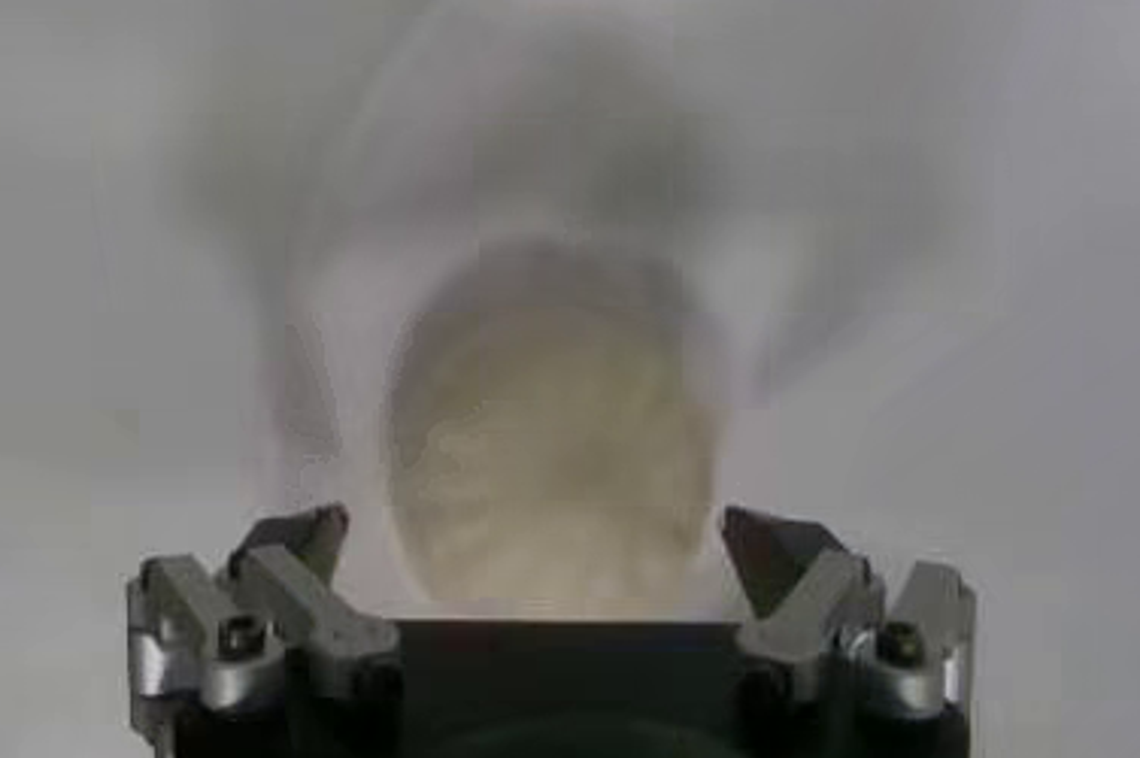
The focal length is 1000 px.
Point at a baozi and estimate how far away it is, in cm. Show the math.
Location: (550, 435)
Edges: (392, 462), (710, 462)
Apparent span = 710 − 392 = 318 px
Real span ≈ 8.4 cm
Distance = focal length × real span ÷ apparent span = 1000 × 8.4 ÷ 318 = 26.4 cm
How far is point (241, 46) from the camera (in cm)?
25.8
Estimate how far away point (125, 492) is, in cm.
26.4
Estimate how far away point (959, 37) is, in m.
0.257
